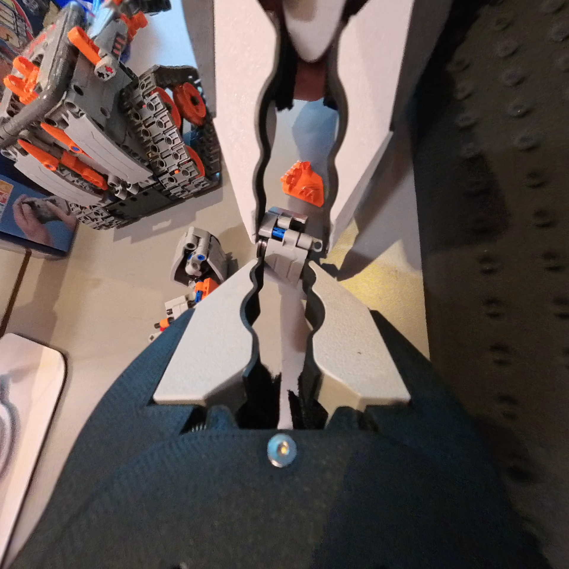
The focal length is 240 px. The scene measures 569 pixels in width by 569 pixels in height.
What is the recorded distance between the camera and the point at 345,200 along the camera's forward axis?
0.118 m

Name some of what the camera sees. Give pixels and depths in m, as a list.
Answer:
- pale tabletop (101, 295): 0.263 m
- tracked brick vehicle (108, 123): 0.179 m

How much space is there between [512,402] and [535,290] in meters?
0.051

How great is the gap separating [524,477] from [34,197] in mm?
468

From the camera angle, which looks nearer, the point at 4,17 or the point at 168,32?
the point at 4,17

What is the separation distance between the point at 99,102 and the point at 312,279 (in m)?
0.197

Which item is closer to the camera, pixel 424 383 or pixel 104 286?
pixel 424 383

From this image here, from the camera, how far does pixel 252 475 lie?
0.149 ft

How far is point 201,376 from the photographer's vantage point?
0.068m

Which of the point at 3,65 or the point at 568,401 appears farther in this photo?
the point at 3,65

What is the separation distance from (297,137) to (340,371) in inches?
8.29

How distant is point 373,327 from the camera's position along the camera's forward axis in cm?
8.4

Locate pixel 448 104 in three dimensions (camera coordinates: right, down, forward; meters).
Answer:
(0.100, -0.110, 0.146)

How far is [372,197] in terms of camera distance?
171mm

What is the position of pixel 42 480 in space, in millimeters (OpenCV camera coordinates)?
(-231, 187, 227)

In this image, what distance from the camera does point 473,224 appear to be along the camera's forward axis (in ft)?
0.411

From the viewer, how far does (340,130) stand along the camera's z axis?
112mm

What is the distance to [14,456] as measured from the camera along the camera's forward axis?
0.246 meters
